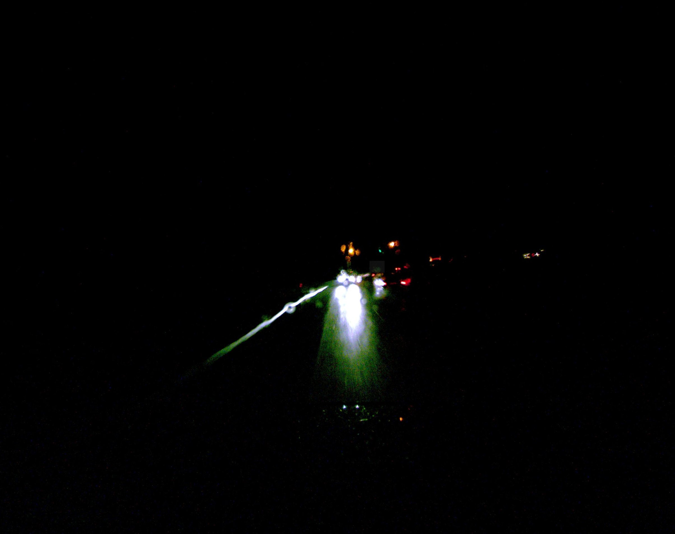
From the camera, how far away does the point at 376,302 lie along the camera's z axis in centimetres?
1272

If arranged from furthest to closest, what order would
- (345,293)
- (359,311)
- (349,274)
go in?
(349,274), (345,293), (359,311)

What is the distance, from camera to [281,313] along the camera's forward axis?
1011cm

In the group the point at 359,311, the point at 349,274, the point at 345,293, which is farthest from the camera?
the point at 349,274

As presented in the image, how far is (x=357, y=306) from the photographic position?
1172 centimetres

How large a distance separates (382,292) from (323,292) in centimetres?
567

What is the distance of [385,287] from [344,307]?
555cm

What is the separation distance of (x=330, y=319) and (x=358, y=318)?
107cm

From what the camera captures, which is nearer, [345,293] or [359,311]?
[359,311]

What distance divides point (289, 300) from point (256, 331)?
7.42 m

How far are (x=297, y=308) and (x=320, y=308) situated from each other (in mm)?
1262

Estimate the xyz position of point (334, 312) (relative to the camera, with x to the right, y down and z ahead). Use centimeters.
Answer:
(-14, 190, 1060)

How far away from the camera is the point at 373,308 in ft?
36.3

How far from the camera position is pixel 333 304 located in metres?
12.6

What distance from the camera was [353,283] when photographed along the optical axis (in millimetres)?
31193

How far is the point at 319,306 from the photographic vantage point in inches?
501

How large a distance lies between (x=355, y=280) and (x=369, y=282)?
244cm

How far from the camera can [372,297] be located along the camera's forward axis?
51.1 ft

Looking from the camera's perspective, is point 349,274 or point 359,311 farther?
point 349,274

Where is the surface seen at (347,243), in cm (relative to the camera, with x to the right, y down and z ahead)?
(312, -746, 7989)

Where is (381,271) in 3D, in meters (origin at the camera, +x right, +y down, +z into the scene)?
(7.70, 0.82, 44.46)

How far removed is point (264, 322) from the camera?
8.13 meters
